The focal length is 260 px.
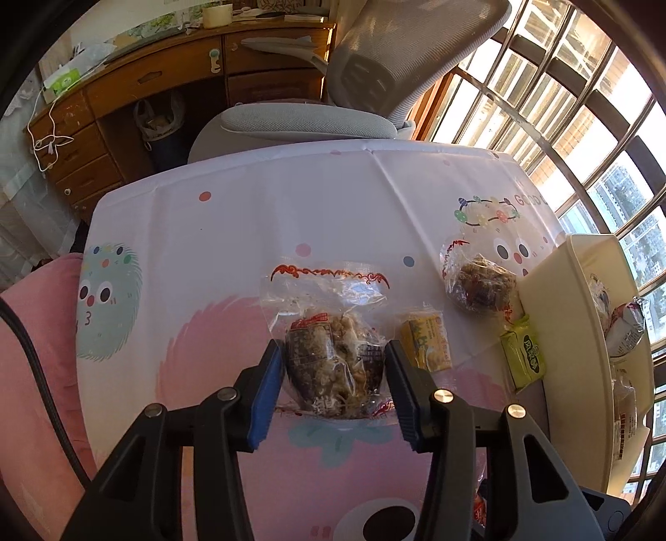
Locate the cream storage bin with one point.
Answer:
[554, 283]

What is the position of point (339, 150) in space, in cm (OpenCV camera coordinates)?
(0.9, -15.0, 26.4)

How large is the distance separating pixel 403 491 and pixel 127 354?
0.23 meters

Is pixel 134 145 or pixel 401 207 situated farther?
pixel 134 145

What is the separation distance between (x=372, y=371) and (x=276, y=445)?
0.10 metres

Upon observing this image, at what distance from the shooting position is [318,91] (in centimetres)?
72.0

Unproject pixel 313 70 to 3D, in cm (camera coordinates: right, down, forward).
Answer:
(-5.9, -70.1, 63.5)

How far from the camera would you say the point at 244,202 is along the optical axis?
21.7 cm

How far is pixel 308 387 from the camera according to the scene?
0.10 meters

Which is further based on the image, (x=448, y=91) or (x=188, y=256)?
(x=448, y=91)

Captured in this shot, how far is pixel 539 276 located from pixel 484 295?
0.07 metres

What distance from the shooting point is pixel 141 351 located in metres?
0.15

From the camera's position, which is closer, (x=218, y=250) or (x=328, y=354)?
(x=328, y=354)

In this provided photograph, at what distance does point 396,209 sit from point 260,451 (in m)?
0.24

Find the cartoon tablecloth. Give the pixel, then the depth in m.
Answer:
[187, 233], 0.196 m

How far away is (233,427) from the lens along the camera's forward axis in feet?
0.21

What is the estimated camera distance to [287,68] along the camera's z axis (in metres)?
0.60

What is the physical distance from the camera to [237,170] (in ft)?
0.76

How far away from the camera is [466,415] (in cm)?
6.1
